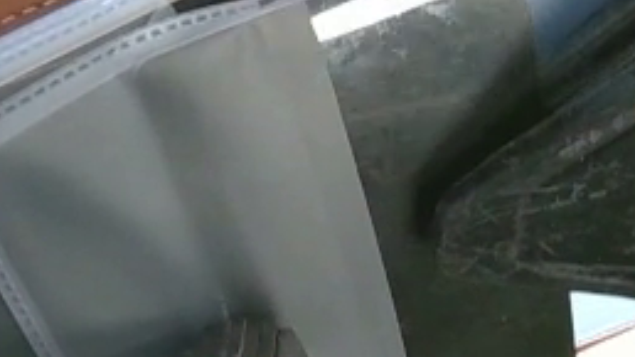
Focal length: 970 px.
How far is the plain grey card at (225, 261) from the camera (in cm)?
13.9
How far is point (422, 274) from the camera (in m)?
0.15
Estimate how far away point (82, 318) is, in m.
0.13
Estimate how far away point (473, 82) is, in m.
0.14
